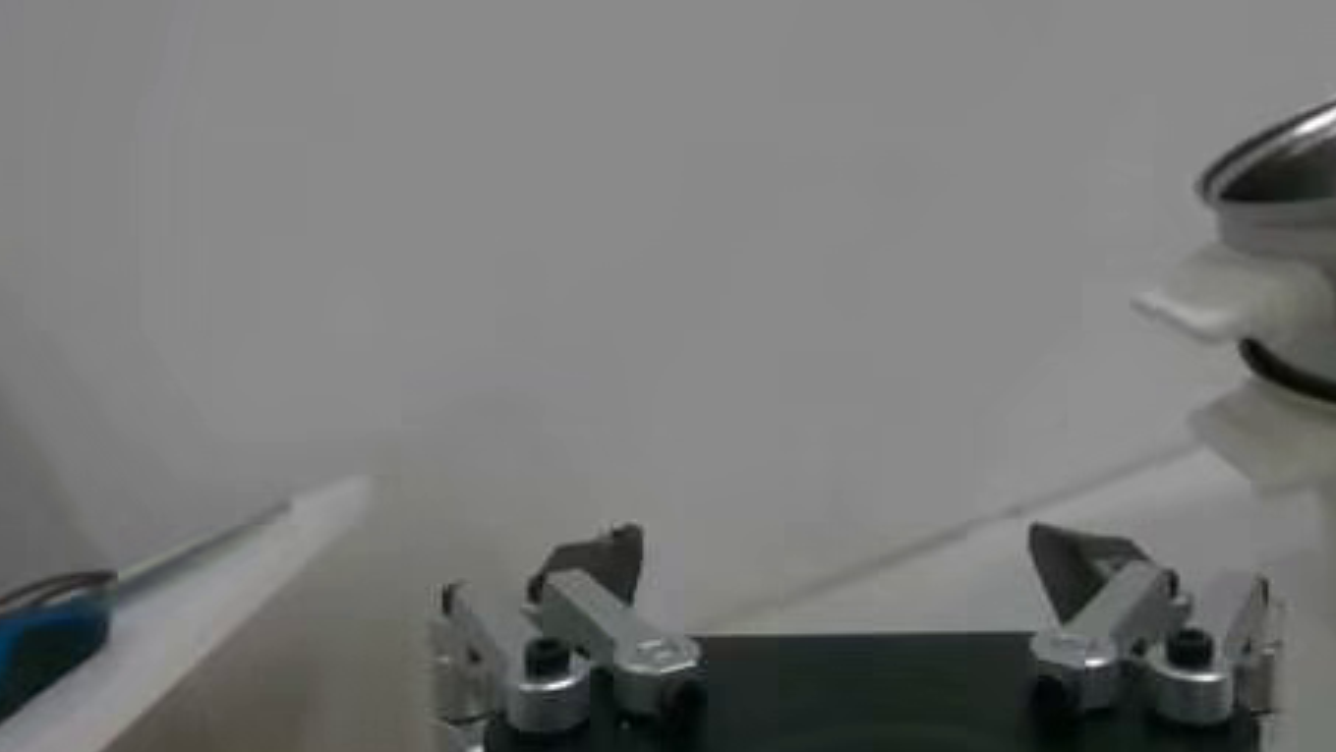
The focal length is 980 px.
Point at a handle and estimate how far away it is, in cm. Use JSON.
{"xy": [1234, 296], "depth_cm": 32.9}
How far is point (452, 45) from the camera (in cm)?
63.8
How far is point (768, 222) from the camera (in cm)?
65.7
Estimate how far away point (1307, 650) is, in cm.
42.9
